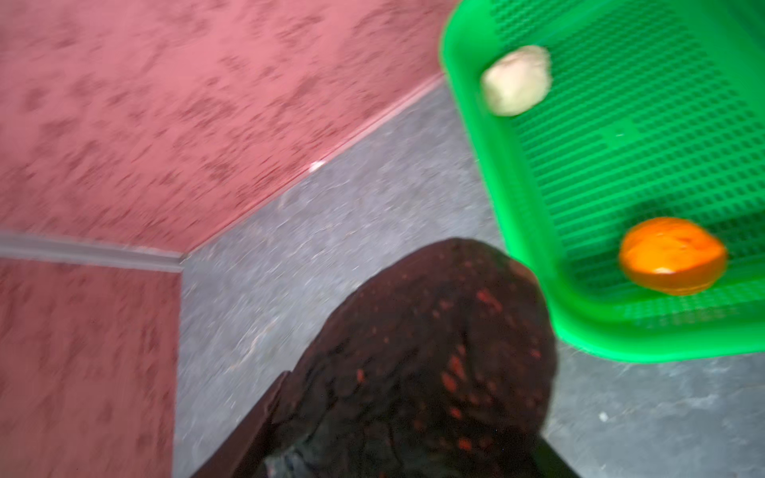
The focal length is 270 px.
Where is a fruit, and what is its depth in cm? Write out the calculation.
Pixel: (673, 257)
Endpoints: (663, 291), (684, 219)
Span in pixels = sqrt((684 - 663)^2 + (291 - 219)^2) = 75 px
Real span ≈ 5.8 cm
Depth = focal length * real span / span in pixels = 270 * 5.8 / 75 = 20.9 cm
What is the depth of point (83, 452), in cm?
54.9
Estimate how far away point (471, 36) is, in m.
0.324
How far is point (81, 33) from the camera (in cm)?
28.6
